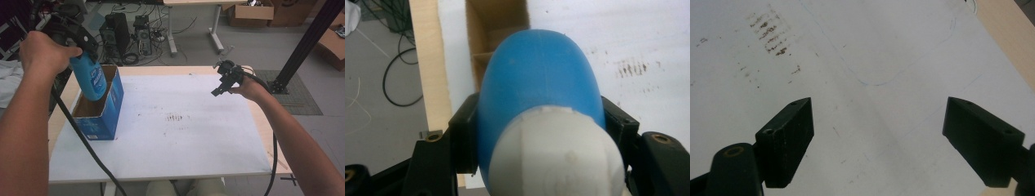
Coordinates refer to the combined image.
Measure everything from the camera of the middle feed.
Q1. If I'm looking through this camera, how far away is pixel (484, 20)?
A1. Roughly 14.9 in.

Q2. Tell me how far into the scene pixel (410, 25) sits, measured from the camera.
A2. Roughly 44.9 in.

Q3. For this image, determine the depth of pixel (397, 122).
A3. Roughly 46.6 in.

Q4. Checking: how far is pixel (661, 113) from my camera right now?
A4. Roughly 16.3 in.

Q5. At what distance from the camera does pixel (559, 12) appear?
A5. Roughly 17.0 in.

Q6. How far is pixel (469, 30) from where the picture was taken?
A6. Roughly 11.3 in.

